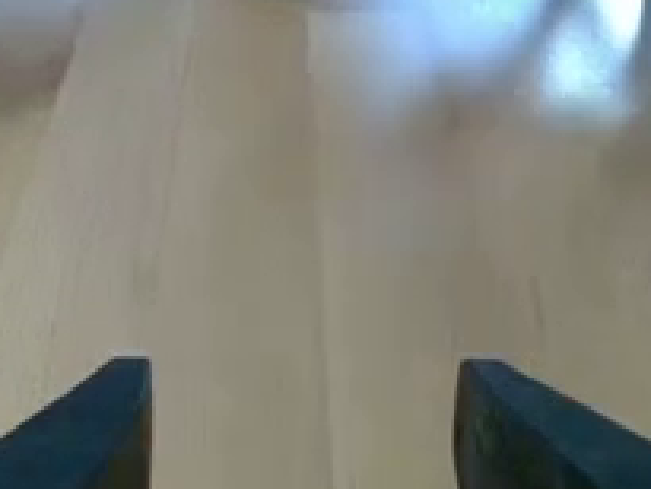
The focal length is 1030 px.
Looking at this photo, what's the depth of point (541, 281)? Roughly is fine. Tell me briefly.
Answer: From the lens, point (541, 281) is about 0.29 m away.
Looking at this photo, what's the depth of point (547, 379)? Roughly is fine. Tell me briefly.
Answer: From the lens, point (547, 379) is about 0.26 m away.
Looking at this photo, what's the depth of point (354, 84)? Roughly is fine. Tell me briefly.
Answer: From the lens, point (354, 84) is about 0.38 m away.
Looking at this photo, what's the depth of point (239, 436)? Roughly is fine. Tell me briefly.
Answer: From the lens, point (239, 436) is about 0.24 m away.
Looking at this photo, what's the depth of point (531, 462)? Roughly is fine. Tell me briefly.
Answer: From the lens, point (531, 462) is about 0.09 m away.
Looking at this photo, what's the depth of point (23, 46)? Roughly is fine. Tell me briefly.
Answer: From the lens, point (23, 46) is about 0.39 m away.
